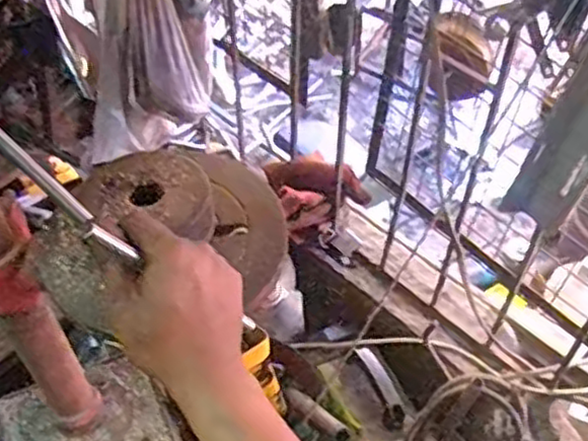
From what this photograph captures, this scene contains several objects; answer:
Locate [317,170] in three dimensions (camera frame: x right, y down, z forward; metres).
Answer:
(0.038, -0.079, 1.191)

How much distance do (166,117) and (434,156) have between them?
39.8cm

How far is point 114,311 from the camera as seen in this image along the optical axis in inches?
16.82

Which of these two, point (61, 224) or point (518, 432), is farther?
point (518, 432)

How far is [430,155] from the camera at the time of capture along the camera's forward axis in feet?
3.362

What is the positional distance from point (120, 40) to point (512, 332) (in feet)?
2.423

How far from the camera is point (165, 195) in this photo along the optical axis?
694 mm

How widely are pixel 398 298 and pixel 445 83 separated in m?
0.361

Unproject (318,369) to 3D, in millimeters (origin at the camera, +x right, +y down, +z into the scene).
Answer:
(39, 243, 1159)

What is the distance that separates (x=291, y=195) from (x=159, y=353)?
773 millimetres

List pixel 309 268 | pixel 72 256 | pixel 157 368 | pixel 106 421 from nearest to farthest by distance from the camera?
pixel 157 368 < pixel 72 256 < pixel 106 421 < pixel 309 268

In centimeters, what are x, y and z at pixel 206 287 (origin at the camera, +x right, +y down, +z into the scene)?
(-5.2, 4.0, 42.7)

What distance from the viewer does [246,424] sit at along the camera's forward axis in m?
0.396

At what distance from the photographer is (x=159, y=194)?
69.6 centimetres

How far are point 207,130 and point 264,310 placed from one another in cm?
40.9

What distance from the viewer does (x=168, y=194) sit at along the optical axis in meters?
0.695

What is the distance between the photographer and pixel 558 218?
2.497 ft

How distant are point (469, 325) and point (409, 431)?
193mm

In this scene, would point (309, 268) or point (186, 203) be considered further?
point (309, 268)

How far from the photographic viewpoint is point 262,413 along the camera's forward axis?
398 mm

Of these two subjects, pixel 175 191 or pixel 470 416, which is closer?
pixel 175 191

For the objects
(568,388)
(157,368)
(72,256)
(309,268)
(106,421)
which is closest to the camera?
(157,368)

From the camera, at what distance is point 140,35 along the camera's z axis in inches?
38.73
